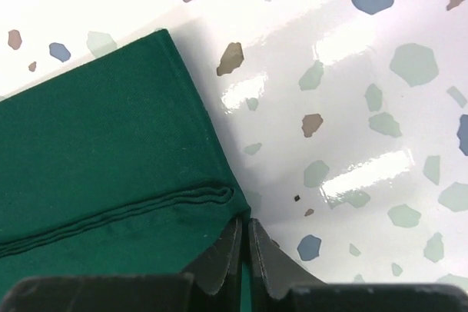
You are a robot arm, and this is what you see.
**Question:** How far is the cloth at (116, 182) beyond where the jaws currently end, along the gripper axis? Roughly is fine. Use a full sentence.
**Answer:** To be level with the cloth, the gripper must still advance 15 mm.

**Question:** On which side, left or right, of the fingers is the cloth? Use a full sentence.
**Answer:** To reach the cloth, the hand has to go left.

